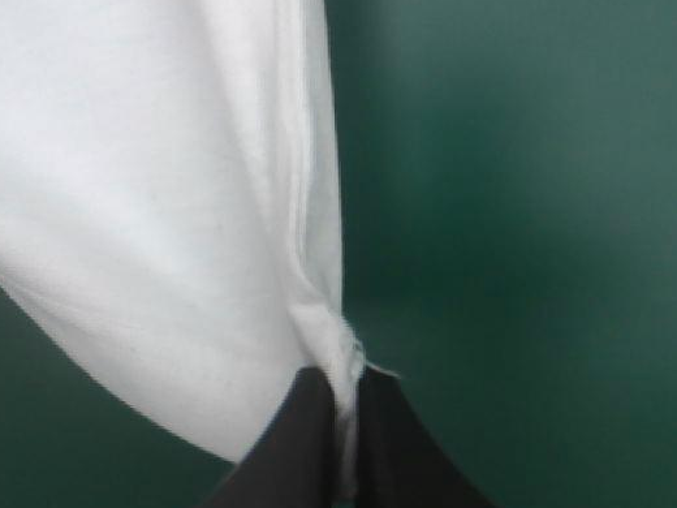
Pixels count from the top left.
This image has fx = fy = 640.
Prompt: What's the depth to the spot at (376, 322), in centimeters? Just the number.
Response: 17.2

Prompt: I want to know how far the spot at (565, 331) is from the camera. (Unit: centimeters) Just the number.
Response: 16.4

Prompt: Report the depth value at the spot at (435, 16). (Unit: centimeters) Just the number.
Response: 15.4

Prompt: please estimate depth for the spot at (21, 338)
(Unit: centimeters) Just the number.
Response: 18.8

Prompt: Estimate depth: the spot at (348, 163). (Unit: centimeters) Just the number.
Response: 16.5

